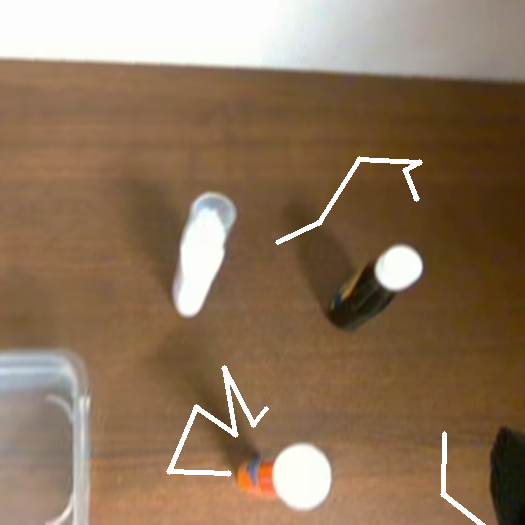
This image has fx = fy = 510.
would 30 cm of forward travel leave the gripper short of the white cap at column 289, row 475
No
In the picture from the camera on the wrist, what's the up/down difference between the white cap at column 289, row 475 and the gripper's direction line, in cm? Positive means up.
-15.3
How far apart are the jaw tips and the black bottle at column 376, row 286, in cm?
33.6
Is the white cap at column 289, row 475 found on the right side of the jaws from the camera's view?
Yes
